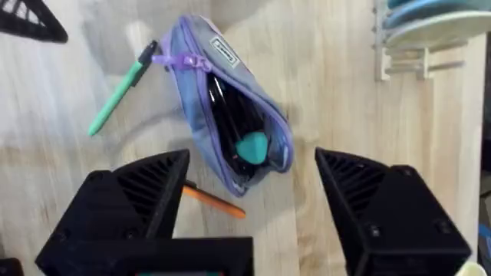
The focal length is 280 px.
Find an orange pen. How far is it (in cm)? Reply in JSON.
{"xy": [192, 191], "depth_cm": 38.3}
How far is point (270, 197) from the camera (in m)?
0.411
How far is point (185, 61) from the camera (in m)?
0.279
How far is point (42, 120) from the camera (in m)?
0.352
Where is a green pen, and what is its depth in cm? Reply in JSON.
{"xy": [140, 65], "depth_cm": 35.0}
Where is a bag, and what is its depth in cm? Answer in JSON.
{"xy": [198, 54], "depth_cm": 28.4}
